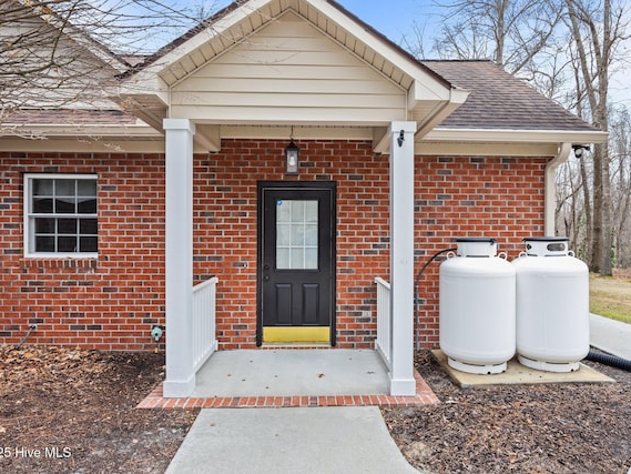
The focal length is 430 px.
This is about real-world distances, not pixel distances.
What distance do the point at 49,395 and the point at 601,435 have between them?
478cm

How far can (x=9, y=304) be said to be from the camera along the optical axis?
5423 mm

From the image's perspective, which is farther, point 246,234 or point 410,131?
point 246,234

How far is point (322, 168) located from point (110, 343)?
3.46m

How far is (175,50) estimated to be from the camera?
11.8 feet

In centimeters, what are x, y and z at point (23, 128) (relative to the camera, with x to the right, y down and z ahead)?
(-321, -120, 478)

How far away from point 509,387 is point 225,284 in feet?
11.1

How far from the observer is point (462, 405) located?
12.4ft

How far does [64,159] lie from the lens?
17.7 feet

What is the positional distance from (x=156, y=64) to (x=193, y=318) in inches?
91.9

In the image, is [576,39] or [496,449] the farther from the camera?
[576,39]

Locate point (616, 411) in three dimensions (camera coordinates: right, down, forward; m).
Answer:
(2.61, 1.51, 3.65)

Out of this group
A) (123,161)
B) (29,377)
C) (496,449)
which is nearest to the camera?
(496,449)

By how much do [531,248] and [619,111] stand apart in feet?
62.2

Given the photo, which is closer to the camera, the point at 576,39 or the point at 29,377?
the point at 29,377

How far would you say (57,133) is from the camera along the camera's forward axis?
4.84 m

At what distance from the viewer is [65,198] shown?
217 inches

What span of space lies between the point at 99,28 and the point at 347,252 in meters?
3.45

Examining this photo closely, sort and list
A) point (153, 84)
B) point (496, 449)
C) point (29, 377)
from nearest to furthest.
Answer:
point (496, 449) → point (153, 84) → point (29, 377)

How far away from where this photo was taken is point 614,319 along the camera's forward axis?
25.1ft

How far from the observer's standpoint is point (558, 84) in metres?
15.4

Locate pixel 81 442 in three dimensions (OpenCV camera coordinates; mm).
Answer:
(-1731, 1519, 3204)

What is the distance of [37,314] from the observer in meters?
5.45
